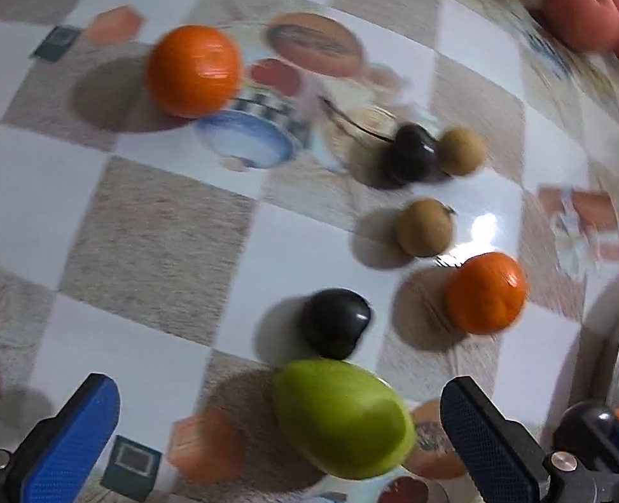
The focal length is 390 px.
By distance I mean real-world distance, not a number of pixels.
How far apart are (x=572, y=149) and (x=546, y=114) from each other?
0.031m

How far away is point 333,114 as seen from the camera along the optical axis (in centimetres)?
17.6

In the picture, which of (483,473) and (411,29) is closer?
(483,473)

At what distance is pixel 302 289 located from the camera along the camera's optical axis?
0.510 feet

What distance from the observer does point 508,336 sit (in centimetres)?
17.7

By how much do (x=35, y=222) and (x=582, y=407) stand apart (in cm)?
23.5

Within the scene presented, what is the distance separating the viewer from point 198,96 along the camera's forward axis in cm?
13.6

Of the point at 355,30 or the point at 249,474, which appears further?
the point at 355,30

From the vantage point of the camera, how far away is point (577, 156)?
218 mm

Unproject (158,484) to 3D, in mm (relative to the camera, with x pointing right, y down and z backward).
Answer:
(-57, 91, -124)

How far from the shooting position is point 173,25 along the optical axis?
6.53 inches

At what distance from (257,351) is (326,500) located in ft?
0.232

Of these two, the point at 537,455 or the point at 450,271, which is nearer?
the point at 537,455

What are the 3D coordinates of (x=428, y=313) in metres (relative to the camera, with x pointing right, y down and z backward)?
(0.053, 0.027, -0.168)

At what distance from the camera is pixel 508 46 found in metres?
0.221

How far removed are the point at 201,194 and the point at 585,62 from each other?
13.66 inches

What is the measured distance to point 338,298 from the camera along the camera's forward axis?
0.140m

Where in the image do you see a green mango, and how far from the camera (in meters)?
[343, 417], 0.116 meters
